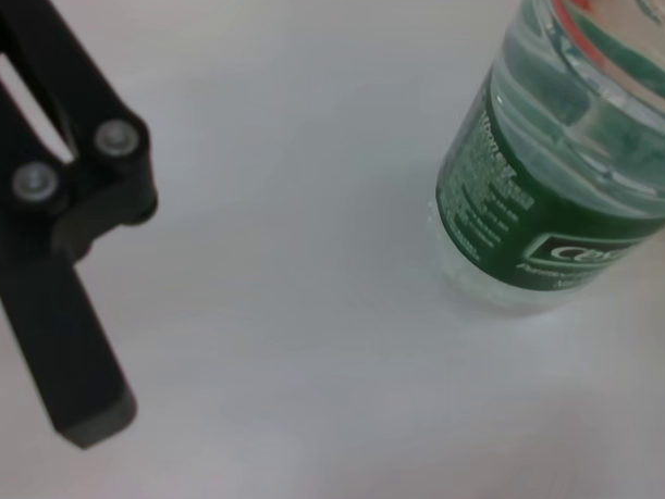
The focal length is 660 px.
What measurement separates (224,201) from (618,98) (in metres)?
0.139

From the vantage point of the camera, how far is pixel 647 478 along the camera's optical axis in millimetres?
203

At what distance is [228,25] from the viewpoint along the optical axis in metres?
0.252

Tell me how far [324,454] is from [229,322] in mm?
50

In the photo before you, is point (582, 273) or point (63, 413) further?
point (582, 273)

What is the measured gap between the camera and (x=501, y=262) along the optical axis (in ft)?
0.594

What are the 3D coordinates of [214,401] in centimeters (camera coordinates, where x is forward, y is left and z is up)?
(20.0, 3.5, -4.6)

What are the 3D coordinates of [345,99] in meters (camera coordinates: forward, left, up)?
(0.244, -0.005, 0.056)

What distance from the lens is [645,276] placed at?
22.8cm

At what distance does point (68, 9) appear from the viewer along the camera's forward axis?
0.248 meters

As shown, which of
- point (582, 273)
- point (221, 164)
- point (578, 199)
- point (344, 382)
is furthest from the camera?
point (221, 164)

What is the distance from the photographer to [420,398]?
20.6 centimetres

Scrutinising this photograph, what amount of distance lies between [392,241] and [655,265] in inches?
3.63

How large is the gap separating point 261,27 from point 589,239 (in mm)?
155

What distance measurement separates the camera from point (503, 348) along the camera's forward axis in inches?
8.42

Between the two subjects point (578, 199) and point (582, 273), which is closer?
point (578, 199)

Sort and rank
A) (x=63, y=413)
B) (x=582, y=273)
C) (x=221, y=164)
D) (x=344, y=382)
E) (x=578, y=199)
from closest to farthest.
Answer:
(x=63, y=413) → (x=578, y=199) → (x=582, y=273) → (x=344, y=382) → (x=221, y=164)

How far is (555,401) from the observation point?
0.209 metres

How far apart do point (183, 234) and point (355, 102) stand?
0.080 metres

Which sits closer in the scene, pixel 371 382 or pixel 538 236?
pixel 538 236

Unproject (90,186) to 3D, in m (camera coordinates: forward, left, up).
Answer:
(0.072, 0.026, 0.007)

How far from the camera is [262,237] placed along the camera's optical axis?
22.1 cm
